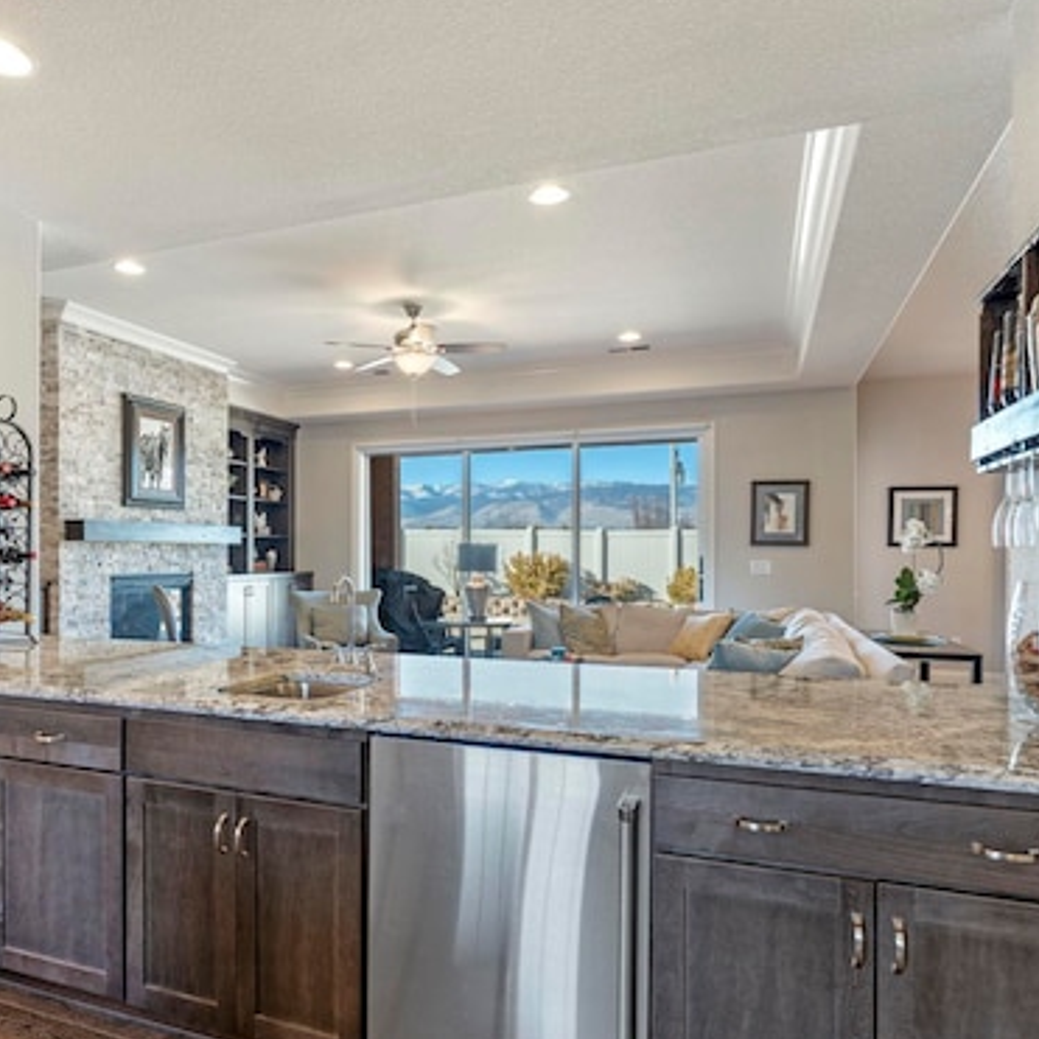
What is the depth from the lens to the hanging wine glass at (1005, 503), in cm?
205.3
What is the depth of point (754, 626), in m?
5.086
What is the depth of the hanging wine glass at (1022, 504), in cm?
196.8
